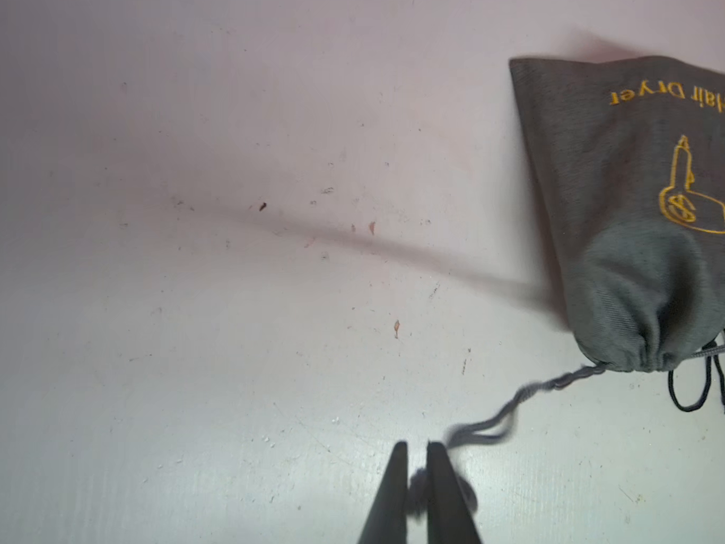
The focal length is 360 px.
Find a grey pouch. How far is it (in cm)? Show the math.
Location: (639, 131)
Edge pixels: (640, 58), (644, 370)
Span in pixels = sqrt((644 - 640)^2 + (370 - 58)^2) = 312 px
Real span: about 21.8 cm
Depth = focal length * real span / span in pixels = 360 * 21.8 / 312 = 25.2 cm
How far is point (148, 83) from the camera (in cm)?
19.0
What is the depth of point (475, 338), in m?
0.253
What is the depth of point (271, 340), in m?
0.206
